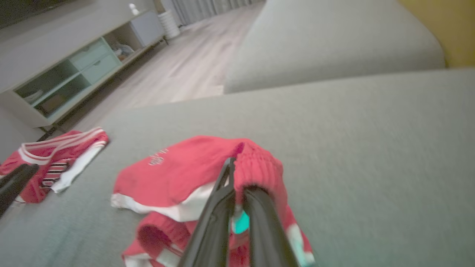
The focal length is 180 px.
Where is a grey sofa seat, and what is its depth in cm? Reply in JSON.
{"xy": [319, 40], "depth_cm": 48.3}
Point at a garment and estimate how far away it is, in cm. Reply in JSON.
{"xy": [63, 154], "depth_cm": 40.8}
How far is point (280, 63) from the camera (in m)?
0.492
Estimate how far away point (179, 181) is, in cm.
16.1
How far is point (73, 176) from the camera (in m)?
0.372
